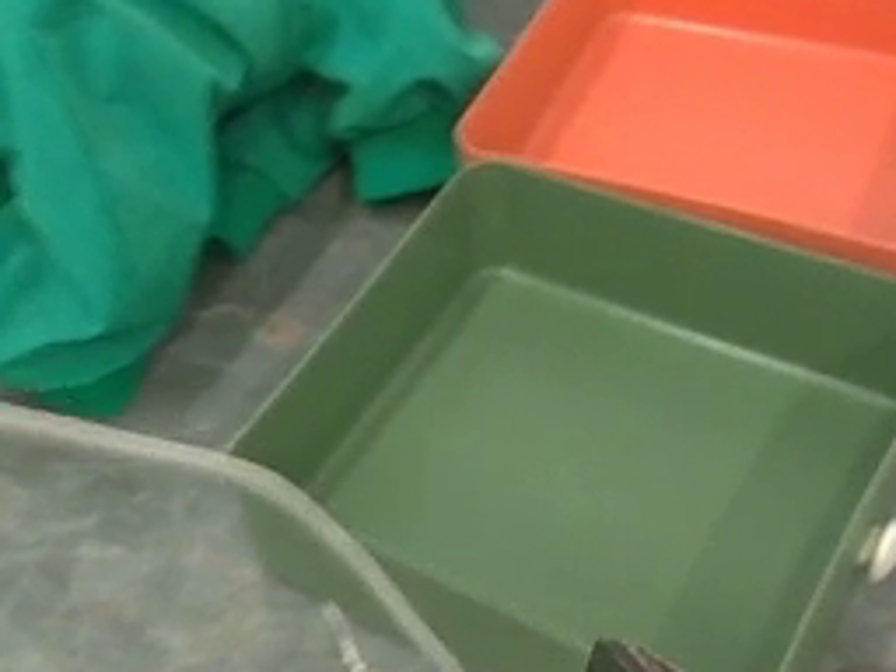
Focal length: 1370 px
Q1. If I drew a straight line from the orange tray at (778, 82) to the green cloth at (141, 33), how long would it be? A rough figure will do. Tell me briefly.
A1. About 30 cm.

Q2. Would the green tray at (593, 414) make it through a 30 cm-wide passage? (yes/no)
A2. yes

